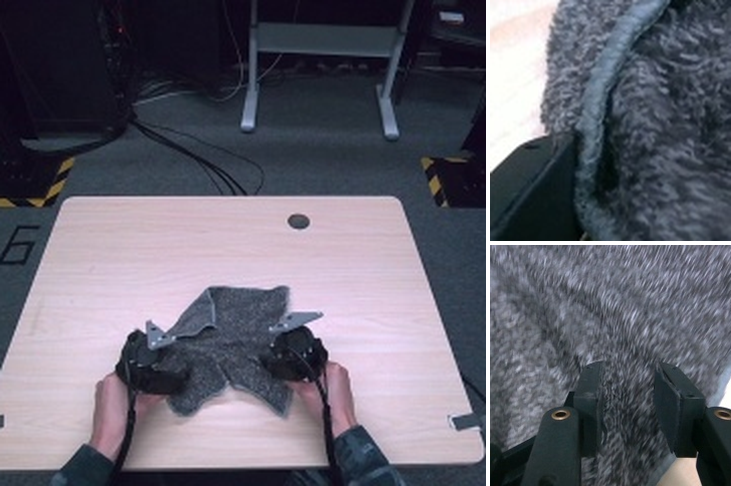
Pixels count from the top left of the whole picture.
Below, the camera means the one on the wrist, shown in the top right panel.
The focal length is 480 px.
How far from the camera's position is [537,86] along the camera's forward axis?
0.127 m

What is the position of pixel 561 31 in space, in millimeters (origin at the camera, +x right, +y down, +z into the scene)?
(-11, -20, 115)

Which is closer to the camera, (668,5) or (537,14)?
(668,5)

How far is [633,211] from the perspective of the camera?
3.47 inches

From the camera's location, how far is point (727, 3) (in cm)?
10.9

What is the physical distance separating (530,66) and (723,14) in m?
0.052

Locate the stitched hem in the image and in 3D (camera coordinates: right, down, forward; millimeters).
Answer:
[602,110], at (-1, -2, 95)

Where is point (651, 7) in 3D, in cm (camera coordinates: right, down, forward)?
(0.9, -2.4, 10.1)

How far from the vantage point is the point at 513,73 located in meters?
0.131

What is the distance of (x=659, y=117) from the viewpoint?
0.094 meters

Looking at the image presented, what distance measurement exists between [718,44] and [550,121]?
3.9cm

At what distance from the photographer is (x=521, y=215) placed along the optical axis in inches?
2.86

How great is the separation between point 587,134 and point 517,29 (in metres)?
0.054

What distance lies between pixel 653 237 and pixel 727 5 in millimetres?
57

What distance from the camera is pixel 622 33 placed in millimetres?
100

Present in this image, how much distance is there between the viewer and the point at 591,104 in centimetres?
9.5
